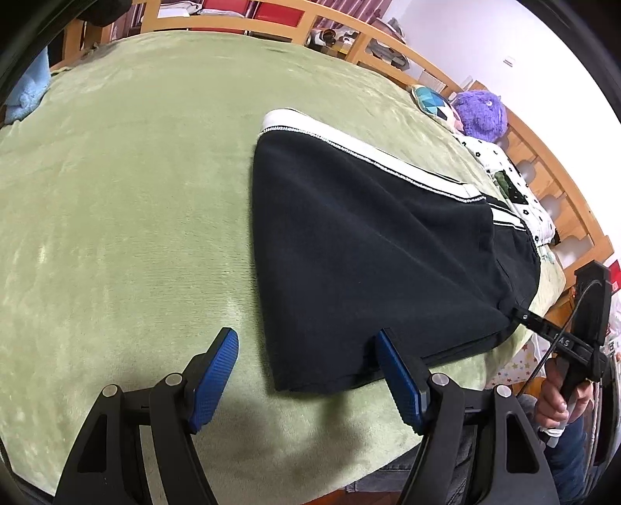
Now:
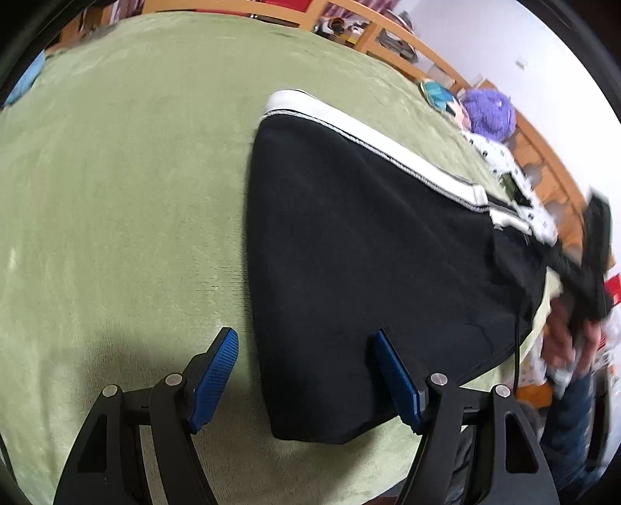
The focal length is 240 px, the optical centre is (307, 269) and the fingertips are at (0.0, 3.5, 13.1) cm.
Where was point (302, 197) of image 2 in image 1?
[301, 201]
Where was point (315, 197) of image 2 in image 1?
[313, 201]
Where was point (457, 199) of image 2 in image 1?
[450, 195]
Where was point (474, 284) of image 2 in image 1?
[468, 271]
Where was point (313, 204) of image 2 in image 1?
[312, 207]
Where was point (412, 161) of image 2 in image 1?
[400, 167]
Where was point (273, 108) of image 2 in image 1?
[269, 125]
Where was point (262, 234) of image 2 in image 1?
[265, 230]
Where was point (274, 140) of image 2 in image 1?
[272, 153]
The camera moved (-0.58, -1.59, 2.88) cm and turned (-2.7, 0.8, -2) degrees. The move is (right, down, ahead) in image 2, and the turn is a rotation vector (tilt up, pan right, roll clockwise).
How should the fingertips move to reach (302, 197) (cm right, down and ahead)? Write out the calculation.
Same point in image 1: (301, 201)
Lens distortion: small
Without the rotation = (301, 201) rotated by (2.7, -0.8, 2) degrees = (300, 188)
Shift in y = 188 - 197 = -9 px, too small to triangulate
Estimated depth ≈ 14.7 cm
Right of the camera = (x - centre x) × depth / focal length = (302 - 307) × 14.7 / 240 = -0.3 cm
Down from the camera = (y - centre y) × depth / focal length = (197 - 269) × 14.7 / 240 = -4.4 cm
Offset = (right, down, depth) - fingertips = (-0.3, -4.4, 14.7) - (0.0, 3.5, 13.1) = (-0.3, -7.9, 1.6) cm
Would the fingertips close on that exact spot? no
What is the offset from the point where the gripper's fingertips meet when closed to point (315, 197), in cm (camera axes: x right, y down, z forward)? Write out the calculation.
Same point in image 1: (313, 201)
Lens distortion: small
Without the rotation = (313, 201) rotated by (2.7, -0.8, 2) degrees = (312, 189)
Shift in y = 189 - 197 = -8 px, too small to triangulate
Estimated depth ≈ 15.1 cm
Right of the camera ≈ 0.5 cm
Down from the camera ≈ -4.7 cm
Offset = (right, down, depth) - fingertips = (0.5, -4.7, 15.1) - (0.0, 3.5, 13.1) = (0.5, -8.2, 2.0) cm
Would the fingertips close on that exact spot? no
